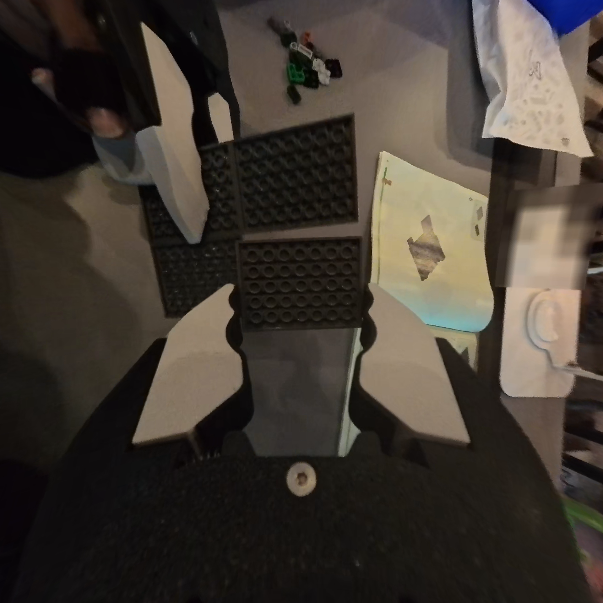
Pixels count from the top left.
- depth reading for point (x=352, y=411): 77 mm
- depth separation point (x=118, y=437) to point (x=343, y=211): 66 mm
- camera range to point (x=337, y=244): 129 mm
